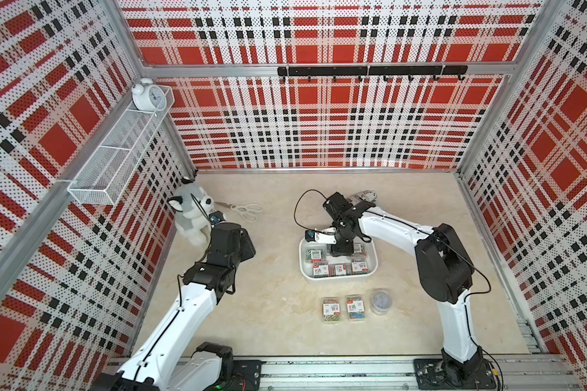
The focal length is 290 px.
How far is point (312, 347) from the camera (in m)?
0.80
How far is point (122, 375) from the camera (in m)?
0.41
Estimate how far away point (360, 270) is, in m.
0.92
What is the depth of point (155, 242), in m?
1.01
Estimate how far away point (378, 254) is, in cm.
90.6
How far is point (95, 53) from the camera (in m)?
0.74
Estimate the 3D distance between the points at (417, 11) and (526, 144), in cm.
53.4
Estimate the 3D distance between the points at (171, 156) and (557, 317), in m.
1.38
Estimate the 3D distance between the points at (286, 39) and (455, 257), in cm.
75.7
